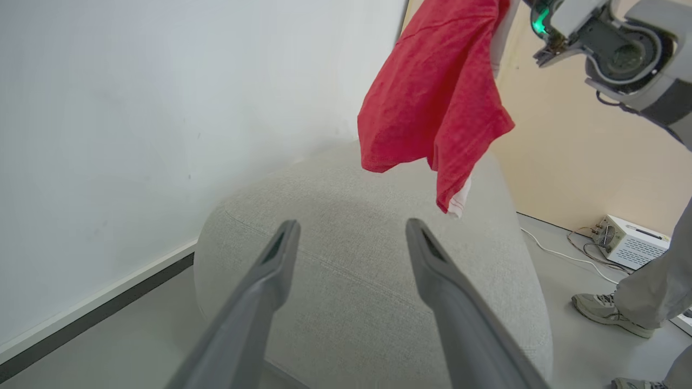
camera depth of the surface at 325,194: 45.2cm
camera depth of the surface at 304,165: 56.4cm
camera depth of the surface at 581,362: 67.8cm
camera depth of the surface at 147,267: 58.2cm
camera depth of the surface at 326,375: 37.6cm
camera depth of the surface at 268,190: 44.6cm
